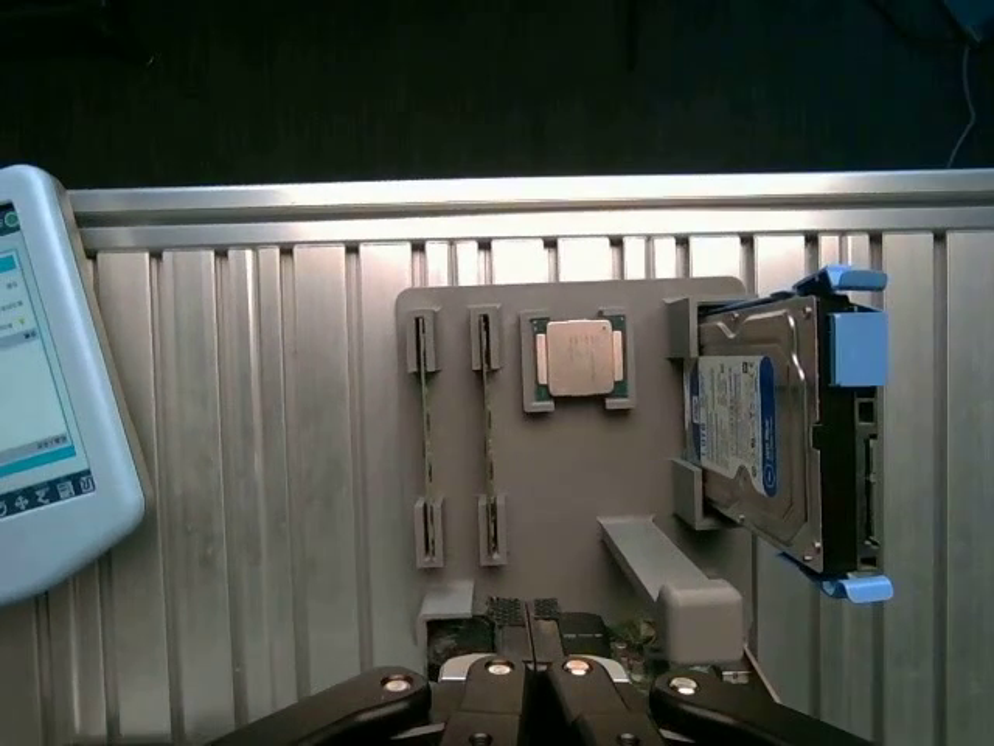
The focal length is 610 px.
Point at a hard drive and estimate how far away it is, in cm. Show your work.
Pixel: (788, 372)
Edge pixels: (779, 547), (789, 294)
Span in pixels = √((789 - 779)² + (547 - 294)²) = 253 px
Real span ≈ 10.2 cm
Depth = focal length · real span / span in pixels = 610 · 10.2 / 253 = 24.6 cm
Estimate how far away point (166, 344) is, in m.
0.37
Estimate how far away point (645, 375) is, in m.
0.36
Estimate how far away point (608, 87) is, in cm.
119.9
